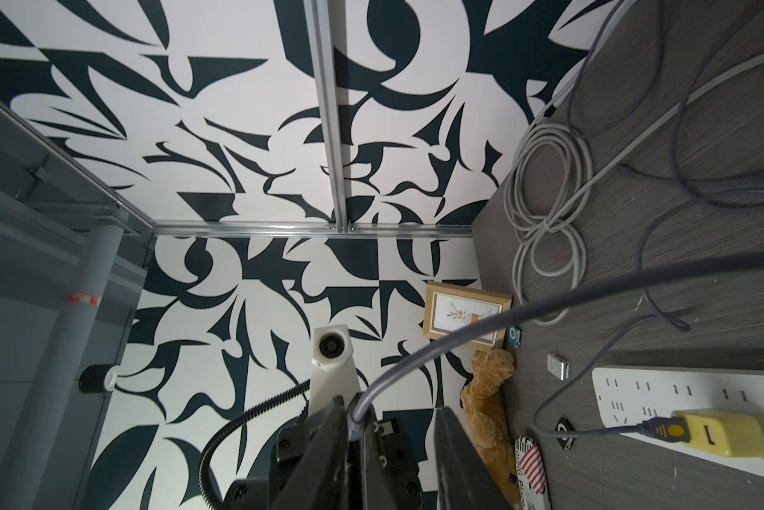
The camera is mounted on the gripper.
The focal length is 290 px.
### For this image, determine the depth of the yellow charger cube.
a: 105 mm b: 50 mm c: 218 mm
c: 218 mm

### If I want the fingers aimed exactly at the yellow charger cube, how do I shift them without going forward?
a: left: 253 mm, up: 122 mm b: right: 253 mm, up: 122 mm c: left: 253 mm, down: 122 mm d: right: 253 mm, down: 122 mm
d: right: 253 mm, down: 122 mm

